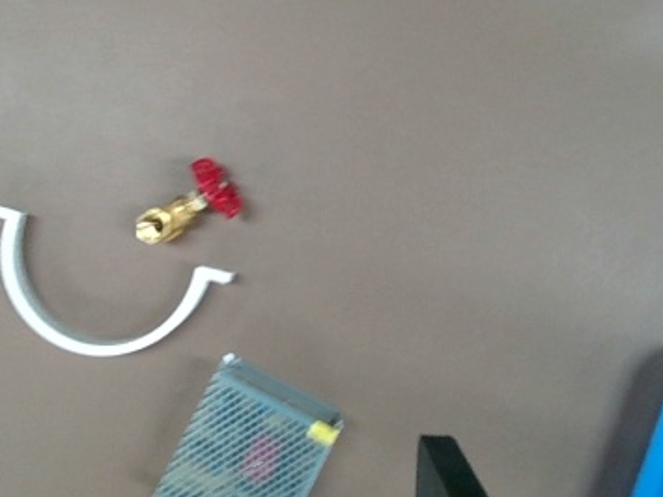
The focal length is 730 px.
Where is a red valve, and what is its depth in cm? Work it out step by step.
Position in the image: (219, 193)
Opposite edges: (198, 159), (233, 217)
Size in the image = √((233 − 198)² + (217 − 159)²) = 68 px
True size ≈ 5.0 cm
Distance from the camera = focal length × true size / size in the image = 730 × 5.0 / 68 = 53.7 cm
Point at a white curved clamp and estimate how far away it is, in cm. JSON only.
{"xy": [25, 303], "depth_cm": 56.2}
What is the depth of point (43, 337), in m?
0.582
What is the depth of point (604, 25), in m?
0.547
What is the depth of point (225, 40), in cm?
57.1
